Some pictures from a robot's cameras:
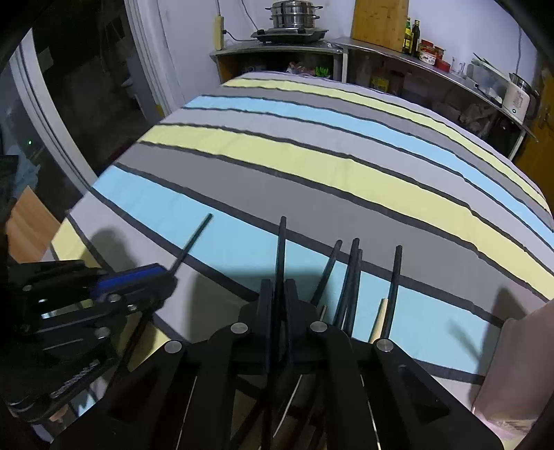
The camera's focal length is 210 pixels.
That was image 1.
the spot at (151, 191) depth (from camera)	192 millimetres
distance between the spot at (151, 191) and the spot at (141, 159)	81 millimetres
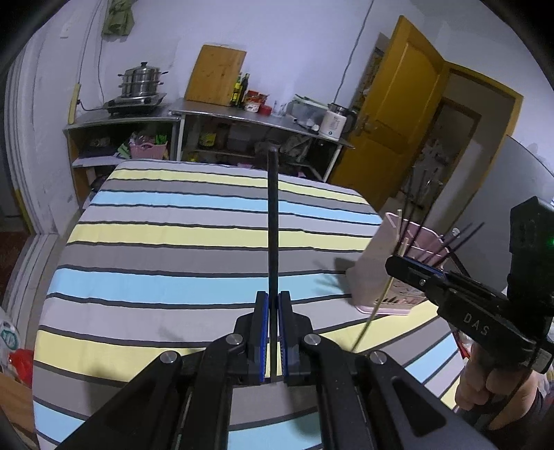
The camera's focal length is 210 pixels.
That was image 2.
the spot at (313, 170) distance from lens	1595 millimetres
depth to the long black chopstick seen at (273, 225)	99 millimetres
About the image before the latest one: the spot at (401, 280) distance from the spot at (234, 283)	113 millimetres
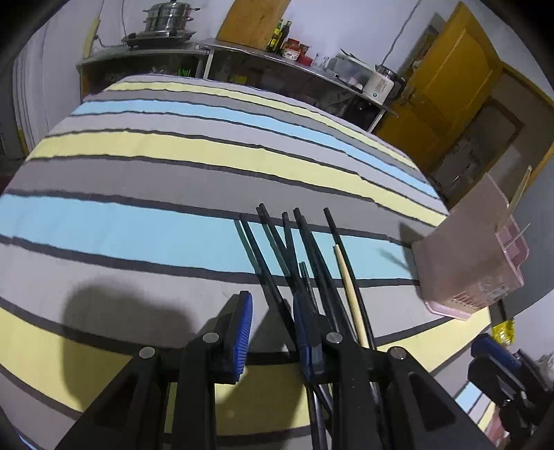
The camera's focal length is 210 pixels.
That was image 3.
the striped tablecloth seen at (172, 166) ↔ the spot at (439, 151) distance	2062 millimetres
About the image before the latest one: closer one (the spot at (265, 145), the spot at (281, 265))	the spot at (281, 265)
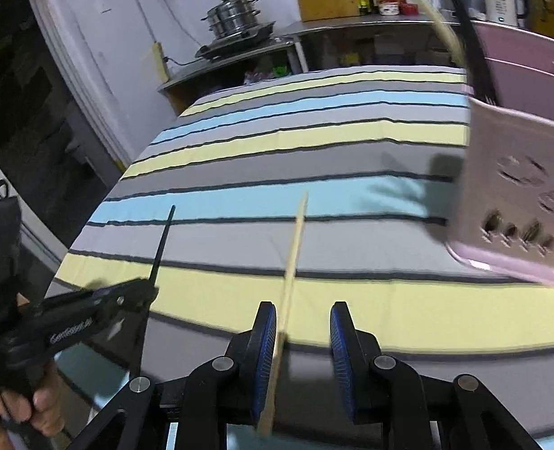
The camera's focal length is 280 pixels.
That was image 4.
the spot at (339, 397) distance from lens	125 millimetres
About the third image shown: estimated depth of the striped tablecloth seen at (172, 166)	166 millimetres
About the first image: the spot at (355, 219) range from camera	153 millimetres
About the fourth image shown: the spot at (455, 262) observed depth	153 millimetres
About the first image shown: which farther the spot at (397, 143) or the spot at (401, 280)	the spot at (397, 143)
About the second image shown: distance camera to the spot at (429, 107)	1216 millimetres
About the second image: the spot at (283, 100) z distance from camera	1346 millimetres
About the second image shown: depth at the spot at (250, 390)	194 millimetres
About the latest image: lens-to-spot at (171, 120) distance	1358 millimetres
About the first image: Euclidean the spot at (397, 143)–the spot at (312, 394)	254 millimetres
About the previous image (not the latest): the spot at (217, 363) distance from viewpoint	69 millimetres
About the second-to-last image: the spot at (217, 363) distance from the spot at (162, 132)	227 millimetres
